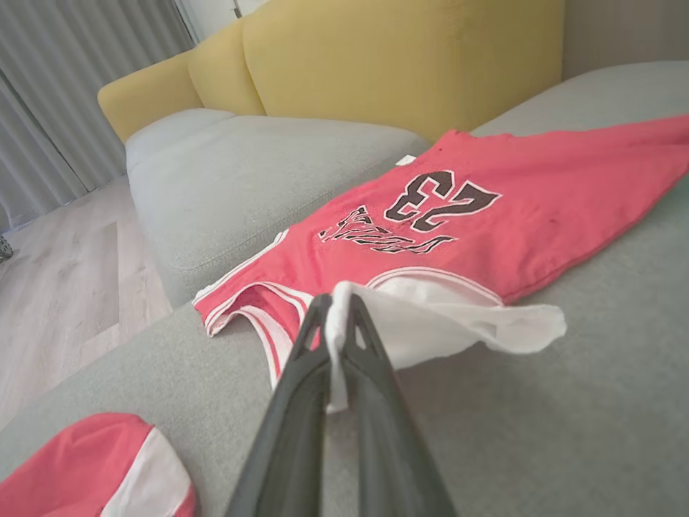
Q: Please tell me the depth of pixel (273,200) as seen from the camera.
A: I'd estimate 22.9 in.
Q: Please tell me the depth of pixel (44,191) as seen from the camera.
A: I'd estimate 102.1 in.
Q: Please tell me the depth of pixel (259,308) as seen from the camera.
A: I'd estimate 12.0 in.
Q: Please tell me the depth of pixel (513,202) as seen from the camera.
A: I'd estimate 11.9 in.
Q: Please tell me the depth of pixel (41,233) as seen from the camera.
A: I'd estimate 86.0 in.
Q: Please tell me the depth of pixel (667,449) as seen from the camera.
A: I'd estimate 6.3 in.
